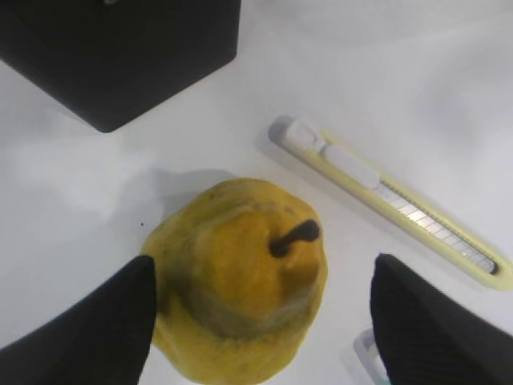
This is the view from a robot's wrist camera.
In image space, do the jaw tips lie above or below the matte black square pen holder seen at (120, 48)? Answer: below
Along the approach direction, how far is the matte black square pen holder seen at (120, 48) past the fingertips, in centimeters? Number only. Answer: 2.9
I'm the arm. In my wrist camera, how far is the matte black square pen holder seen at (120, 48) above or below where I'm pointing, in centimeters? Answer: up 6.7
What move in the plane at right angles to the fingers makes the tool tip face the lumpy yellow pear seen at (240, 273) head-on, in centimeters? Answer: left 0.6, up 1.6
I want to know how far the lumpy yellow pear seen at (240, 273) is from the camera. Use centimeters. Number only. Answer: 9.8
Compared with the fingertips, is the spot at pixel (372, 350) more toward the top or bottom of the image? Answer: bottom
